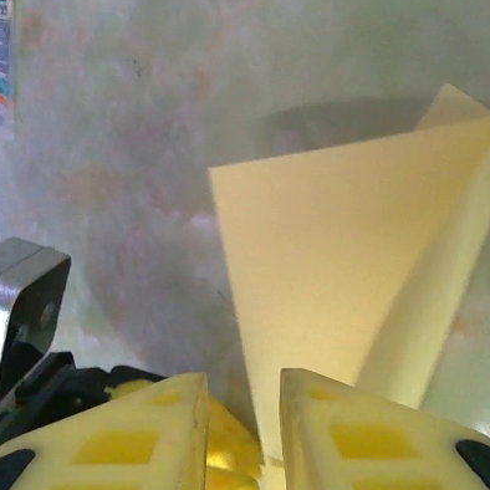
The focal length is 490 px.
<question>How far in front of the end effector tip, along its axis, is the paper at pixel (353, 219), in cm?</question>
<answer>5.3</answer>
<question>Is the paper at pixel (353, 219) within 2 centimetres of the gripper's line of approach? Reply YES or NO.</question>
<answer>NO</answer>
